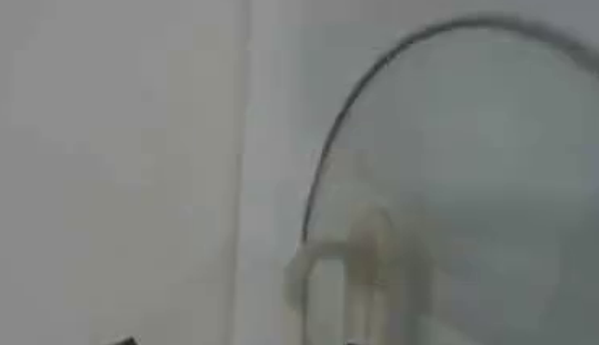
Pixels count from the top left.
1. I'm trying to figure out if point x=117, y=54 or point x=403, y=308 is closer to the camera. Which?
point x=403, y=308
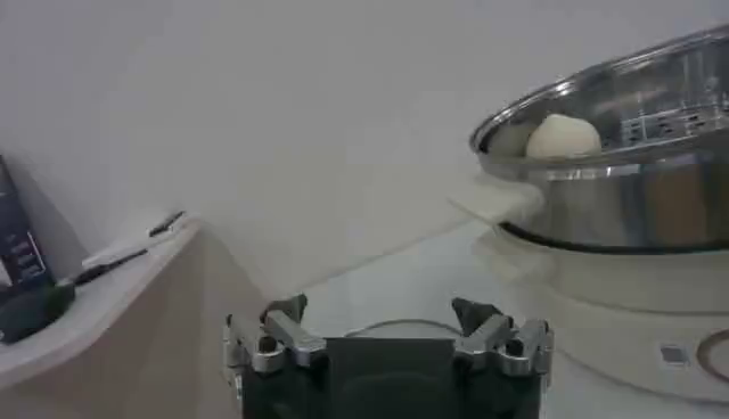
2. I'm trying to figure out if point x=252, y=239 or point x=534, y=147 is closer to the camera. Which?
point x=534, y=147
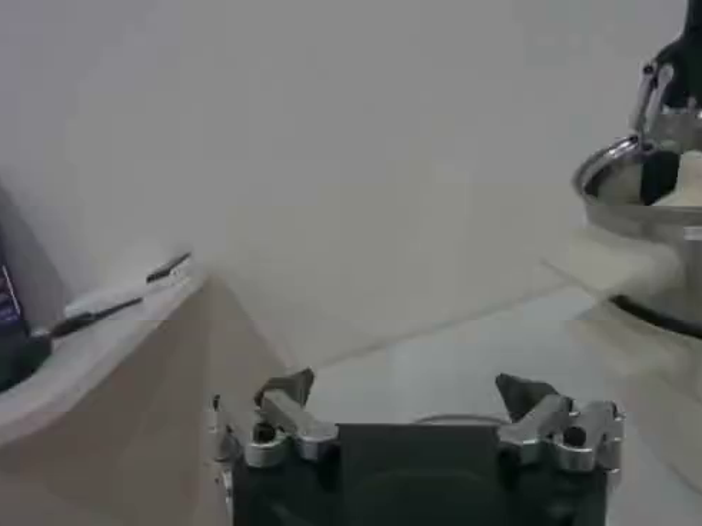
3. I'm trying to figure out if point x=408, y=35 or point x=103, y=340 is closer to the camera. Which?
point x=103, y=340
